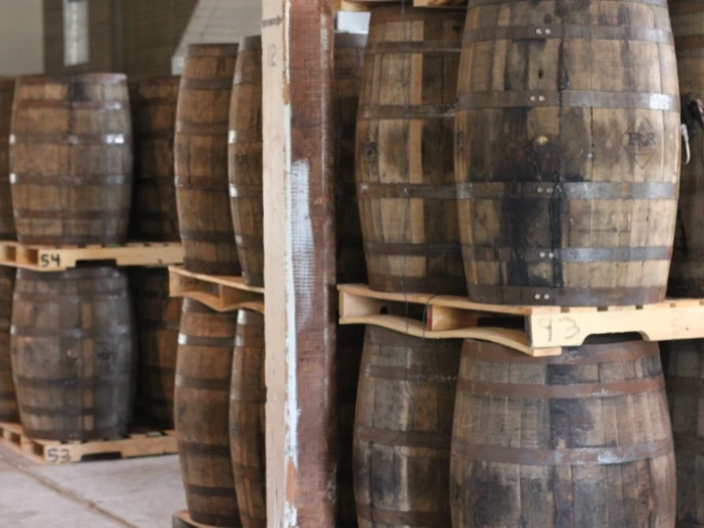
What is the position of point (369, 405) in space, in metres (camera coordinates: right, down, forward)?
(0.07, 0.56, 5.49)

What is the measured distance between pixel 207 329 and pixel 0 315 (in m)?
3.77

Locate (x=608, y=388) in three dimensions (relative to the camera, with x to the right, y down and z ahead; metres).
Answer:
(0.91, 0.44, 4.90)

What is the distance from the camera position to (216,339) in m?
6.83

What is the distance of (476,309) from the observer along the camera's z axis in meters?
5.01

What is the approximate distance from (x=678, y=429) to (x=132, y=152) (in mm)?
5005

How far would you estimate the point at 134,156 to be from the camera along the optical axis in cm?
958

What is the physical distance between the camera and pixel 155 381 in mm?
9659

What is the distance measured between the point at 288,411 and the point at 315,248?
67 centimetres

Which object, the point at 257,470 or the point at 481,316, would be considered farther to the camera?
the point at 257,470

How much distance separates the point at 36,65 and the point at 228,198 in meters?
10.7

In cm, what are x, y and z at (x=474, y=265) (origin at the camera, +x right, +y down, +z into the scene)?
(44, 1, 499)

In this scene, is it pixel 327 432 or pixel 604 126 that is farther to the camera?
pixel 327 432

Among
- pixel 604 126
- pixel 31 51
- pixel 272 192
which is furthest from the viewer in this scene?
pixel 31 51

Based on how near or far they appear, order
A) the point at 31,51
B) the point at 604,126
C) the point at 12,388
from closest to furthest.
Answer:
the point at 604,126, the point at 12,388, the point at 31,51

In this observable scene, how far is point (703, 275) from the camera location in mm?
5346

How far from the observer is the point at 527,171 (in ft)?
15.7

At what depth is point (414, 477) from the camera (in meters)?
5.38

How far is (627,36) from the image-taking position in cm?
484

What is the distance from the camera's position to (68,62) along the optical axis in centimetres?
1742

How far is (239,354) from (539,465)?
1.97 m

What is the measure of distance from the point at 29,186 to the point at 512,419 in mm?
5209

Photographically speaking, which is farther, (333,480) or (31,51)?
(31,51)
